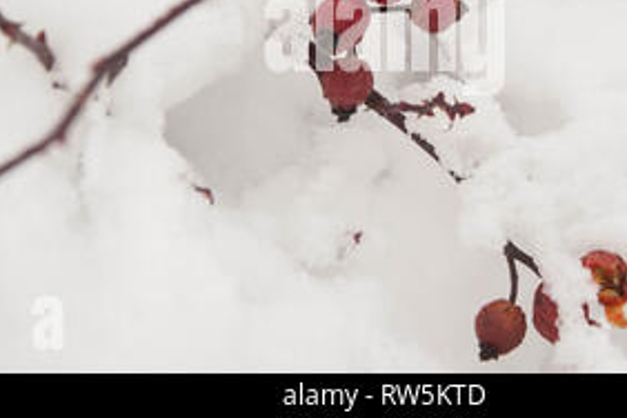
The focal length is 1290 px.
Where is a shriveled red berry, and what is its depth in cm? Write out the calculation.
Location: (345, 85)
Endpoints: (339, 118), (354, 58)
Size in the image = √((354 - 339)² + (118 - 58)²) = 62 px
Actual size ≈ 1.4 cm
Depth = focal length × actual size / size in the image = 1290 × 1.4 / 62 = 29.1 cm
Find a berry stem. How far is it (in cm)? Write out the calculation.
Location: (512, 261)
Endpoints: (512, 241), (514, 303)
Size in the image = √((514 - 512)² + (303 - 241)²) = 62 px
Actual size ≈ 1.4 cm
Depth = focal length × actual size / size in the image = 1290 × 1.4 / 62 = 29.1 cm
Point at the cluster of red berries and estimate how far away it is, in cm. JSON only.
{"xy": [356, 21], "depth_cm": 29.8}
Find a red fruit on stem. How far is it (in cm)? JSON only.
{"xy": [612, 285], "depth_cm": 28.2}
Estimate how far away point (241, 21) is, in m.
0.291
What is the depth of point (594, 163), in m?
0.293
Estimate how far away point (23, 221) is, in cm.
26.4
